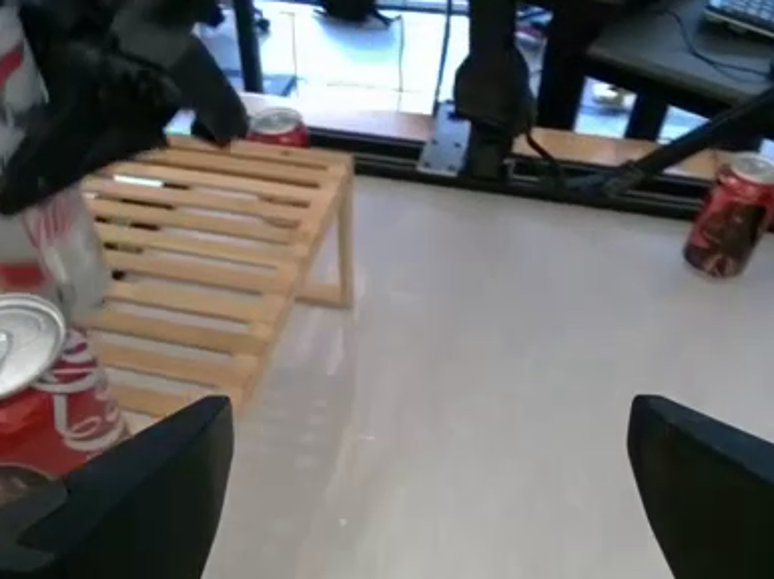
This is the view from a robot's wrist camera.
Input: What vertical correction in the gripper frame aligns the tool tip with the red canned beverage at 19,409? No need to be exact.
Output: Down: 5 cm.
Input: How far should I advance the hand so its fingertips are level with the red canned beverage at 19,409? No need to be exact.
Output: About 10 cm.
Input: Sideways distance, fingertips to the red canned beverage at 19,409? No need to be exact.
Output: Left: 13 cm.
